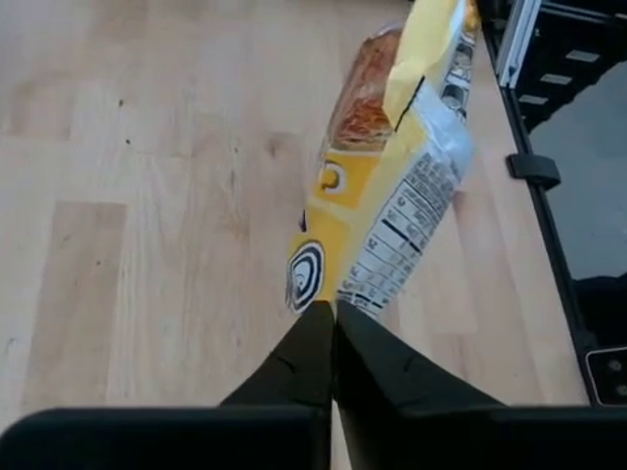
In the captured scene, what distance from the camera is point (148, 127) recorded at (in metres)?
0.337

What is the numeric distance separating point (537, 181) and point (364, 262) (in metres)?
0.392

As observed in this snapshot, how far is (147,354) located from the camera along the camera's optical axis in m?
0.272

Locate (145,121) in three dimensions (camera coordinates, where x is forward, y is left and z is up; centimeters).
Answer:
(33.9, 13.7, 9.3)

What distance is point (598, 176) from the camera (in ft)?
5.640

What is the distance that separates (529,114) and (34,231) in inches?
27.18

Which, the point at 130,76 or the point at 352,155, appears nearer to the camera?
the point at 352,155

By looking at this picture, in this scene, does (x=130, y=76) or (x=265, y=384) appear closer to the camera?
(x=265, y=384)

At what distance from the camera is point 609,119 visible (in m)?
1.880

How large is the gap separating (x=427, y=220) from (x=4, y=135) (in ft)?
1.066

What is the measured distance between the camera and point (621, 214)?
1669mm

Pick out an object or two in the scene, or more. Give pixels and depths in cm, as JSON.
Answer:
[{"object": "bag", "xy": [389, 170], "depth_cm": 11.4}]

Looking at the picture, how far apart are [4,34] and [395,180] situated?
38.2cm

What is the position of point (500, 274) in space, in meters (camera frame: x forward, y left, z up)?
(0.381, -0.163, -0.034)

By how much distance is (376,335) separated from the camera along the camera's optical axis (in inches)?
3.29

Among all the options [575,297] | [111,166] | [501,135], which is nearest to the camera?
[111,166]

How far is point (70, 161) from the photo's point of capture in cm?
30.7

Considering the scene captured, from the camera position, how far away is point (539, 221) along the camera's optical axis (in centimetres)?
41.9
